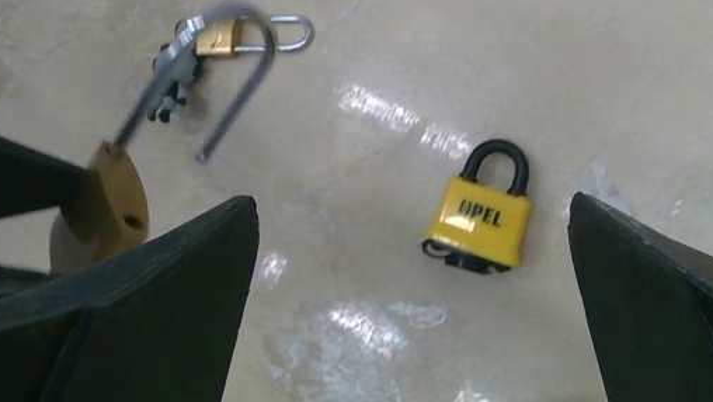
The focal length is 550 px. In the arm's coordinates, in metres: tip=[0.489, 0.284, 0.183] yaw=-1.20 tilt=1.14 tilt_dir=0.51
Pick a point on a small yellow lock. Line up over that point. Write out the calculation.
Small yellow lock: at (476, 234)
Spot straight below the gripper: (494, 239)
Error right in the image ≈ -0.009 m
Error up in the image ≈ 0.002 m
Image right, in the arm's axes = (cos(yaw), sin(yaw)) = (cos(-1.20), sin(-1.20)) = (0.362, -0.932)
Image up, in the arm's axes = (-sin(yaw), cos(yaw)) = (0.932, 0.362)
Move = error right · image right + error up · image up = -0.009 · (0.362, -0.932) + 0.002 · (0.932, 0.362) = (-0.001, 0.009) m
Goal = tip + move = (0.489, 0.284) + (-0.001, 0.009) = (0.488, 0.293) m
Distance to move = √((-0.001)² + 0.009²) = 0.009 m
Lined up before the move (within 0.02 m)? 0.009 < 0.02, so yes
